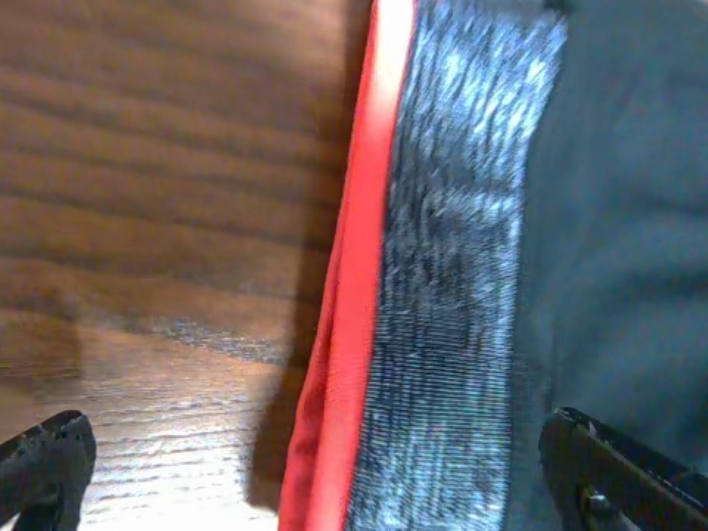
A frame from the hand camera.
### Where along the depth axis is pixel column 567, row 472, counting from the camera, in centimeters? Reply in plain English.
From where the picture was taken, pixel column 567, row 472 is about 9.1 cm away.

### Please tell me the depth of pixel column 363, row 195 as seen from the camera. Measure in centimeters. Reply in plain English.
From the viewpoint of this photo, pixel column 363, row 195 is 11.7 cm away.

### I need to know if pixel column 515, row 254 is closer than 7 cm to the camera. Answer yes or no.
no

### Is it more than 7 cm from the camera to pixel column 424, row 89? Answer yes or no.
yes

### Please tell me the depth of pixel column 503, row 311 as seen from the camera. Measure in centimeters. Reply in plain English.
Pixel column 503, row 311 has a depth from the camera of 12.2 cm.

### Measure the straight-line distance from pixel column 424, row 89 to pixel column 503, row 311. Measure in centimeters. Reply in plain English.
Pixel column 424, row 89 and pixel column 503, row 311 are 5.9 cm apart.

